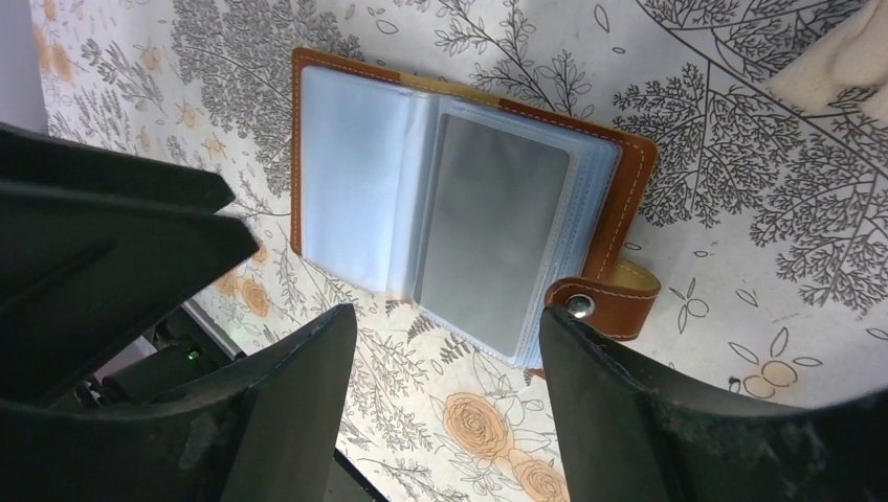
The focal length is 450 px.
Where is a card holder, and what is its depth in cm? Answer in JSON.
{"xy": [467, 194], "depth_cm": 17.2}
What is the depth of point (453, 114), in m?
0.17
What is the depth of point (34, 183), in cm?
15.2
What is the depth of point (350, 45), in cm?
19.7
